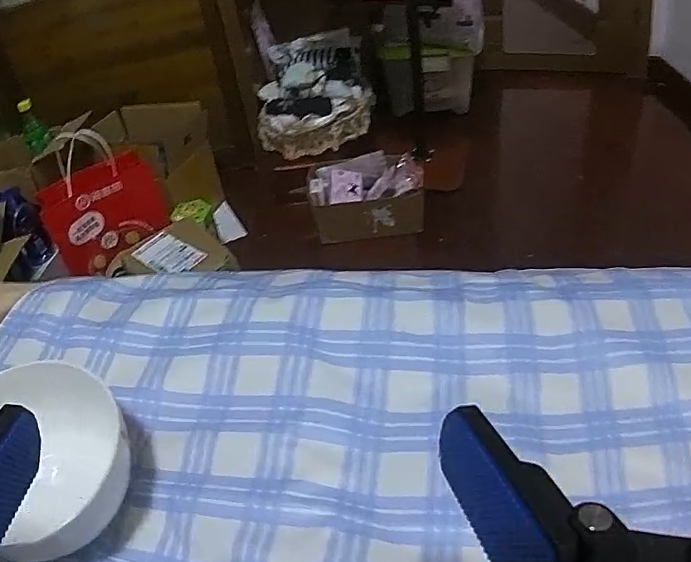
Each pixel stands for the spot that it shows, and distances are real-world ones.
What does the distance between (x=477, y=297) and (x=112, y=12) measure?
3.954ft

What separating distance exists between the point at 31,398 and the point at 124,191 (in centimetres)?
67.4

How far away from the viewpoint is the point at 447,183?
1.194m

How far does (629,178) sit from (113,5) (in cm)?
144.1

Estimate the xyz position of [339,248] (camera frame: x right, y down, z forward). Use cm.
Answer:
(-1.2, -6.7, 106.8)

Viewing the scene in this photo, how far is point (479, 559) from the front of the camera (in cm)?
23.3

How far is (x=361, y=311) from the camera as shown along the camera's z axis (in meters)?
0.356

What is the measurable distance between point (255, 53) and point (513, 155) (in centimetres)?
73.3

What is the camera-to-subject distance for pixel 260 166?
1233mm

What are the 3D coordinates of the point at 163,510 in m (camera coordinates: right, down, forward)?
(-0.101, 0.136, 0.263)

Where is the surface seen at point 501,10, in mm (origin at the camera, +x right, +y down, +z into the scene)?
(601, -940, 1592)

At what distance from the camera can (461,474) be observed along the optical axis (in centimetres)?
10.4

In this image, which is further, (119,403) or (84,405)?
(119,403)

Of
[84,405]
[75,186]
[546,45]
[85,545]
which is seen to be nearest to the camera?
[85,545]

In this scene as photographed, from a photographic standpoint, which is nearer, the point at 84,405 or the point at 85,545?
the point at 85,545

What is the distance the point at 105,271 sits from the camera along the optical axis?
92.5cm

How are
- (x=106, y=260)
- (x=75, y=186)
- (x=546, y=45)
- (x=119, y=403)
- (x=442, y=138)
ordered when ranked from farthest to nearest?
(x=546, y=45) > (x=442, y=138) > (x=106, y=260) > (x=75, y=186) > (x=119, y=403)

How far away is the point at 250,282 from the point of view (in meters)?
0.401

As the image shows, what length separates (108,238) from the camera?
89.8cm

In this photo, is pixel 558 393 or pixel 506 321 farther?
pixel 506 321

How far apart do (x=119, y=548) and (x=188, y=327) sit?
0.168 metres

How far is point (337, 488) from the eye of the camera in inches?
10.45

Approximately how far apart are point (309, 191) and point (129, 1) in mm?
682
